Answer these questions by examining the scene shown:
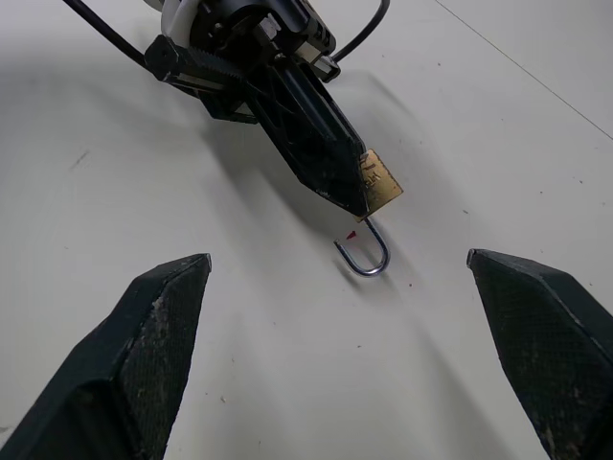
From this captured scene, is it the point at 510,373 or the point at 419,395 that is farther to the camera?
the point at 419,395

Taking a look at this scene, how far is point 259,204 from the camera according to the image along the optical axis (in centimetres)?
20.2

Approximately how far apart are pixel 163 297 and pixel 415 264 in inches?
5.69

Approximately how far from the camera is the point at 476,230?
8.16 inches

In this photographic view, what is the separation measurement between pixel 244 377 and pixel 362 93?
0.210m

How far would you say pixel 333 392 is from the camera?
0.149 m

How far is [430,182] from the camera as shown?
8.91 inches

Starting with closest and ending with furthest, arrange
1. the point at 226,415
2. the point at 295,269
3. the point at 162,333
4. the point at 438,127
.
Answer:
the point at 162,333, the point at 226,415, the point at 295,269, the point at 438,127

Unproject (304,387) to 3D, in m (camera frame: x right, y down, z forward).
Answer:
(0.002, 0.063, 0.149)

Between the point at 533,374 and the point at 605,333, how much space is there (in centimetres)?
2.0

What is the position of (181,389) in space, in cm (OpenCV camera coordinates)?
(-2.6, 3.6, 8.3)

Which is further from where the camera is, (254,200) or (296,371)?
(254,200)

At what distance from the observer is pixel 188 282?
0.287 ft

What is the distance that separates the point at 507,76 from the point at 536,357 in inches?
11.93

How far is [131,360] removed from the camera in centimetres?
6.1

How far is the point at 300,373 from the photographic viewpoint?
15.2cm

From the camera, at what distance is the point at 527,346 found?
0.078 metres

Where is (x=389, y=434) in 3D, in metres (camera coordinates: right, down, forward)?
(0.035, 0.078, 0.142)

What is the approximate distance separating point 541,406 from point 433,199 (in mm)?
156

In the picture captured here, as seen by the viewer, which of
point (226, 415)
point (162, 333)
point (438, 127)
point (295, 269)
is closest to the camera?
point (162, 333)

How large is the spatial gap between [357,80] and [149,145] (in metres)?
0.157

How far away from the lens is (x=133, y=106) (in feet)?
0.766
